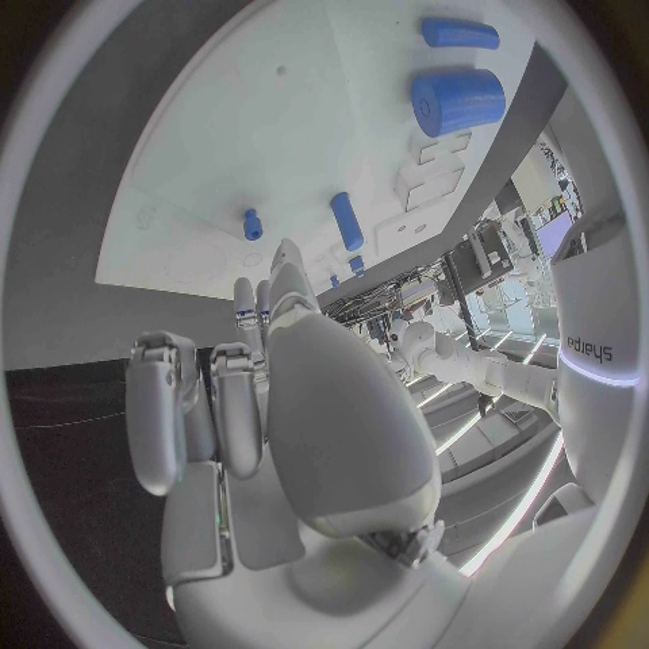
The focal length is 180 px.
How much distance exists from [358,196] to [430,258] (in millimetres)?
533

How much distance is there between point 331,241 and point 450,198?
191 mm

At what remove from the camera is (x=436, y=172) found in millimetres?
128

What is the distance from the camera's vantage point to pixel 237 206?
0.11 m

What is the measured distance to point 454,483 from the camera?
6.729 ft

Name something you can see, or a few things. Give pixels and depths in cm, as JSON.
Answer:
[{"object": "short peg", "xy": [348, 218], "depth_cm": 13.7}]

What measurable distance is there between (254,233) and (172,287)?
134 millimetres

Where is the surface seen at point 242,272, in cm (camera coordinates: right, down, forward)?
(-9.6, -5.3, 21.6)

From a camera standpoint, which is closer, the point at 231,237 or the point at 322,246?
the point at 231,237

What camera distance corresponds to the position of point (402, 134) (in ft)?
0.33

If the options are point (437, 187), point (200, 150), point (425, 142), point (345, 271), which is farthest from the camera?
point (345, 271)

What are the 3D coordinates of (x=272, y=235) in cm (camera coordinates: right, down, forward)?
(-4.4, -6.8, 16.4)

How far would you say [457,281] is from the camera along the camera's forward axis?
0.56 m

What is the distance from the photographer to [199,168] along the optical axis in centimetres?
7.5

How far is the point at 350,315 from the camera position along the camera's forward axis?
2.536 ft

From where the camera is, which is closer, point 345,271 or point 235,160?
point 235,160

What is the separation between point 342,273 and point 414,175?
221 millimetres

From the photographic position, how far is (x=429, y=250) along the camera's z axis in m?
0.45
